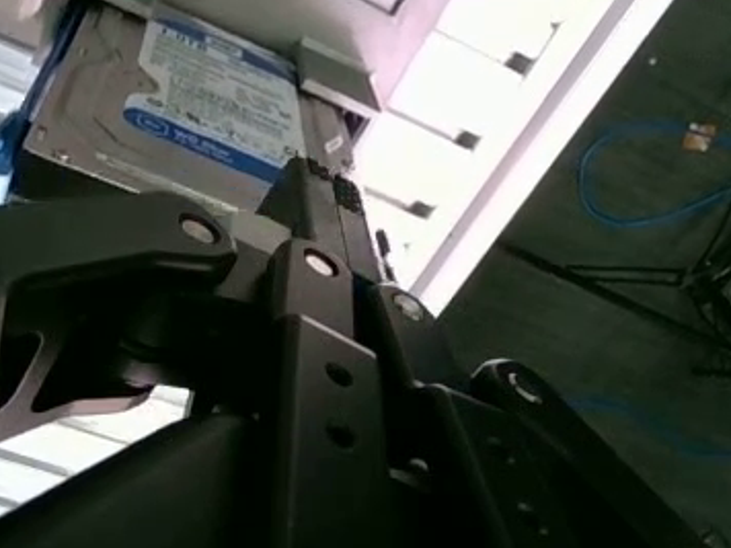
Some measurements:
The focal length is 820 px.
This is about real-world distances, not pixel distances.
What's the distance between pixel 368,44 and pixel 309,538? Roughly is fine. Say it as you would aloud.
twenty-nine centimetres

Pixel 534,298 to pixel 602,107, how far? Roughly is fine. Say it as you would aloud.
thirty-six centimetres

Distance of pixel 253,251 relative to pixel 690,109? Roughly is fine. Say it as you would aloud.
one hundred thirty-one centimetres

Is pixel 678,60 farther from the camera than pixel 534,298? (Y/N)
N

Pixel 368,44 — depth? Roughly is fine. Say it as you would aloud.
thirty-three centimetres

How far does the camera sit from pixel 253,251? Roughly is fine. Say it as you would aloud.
thirteen centimetres

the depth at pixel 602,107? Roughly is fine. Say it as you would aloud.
one hundred twenty-eight centimetres

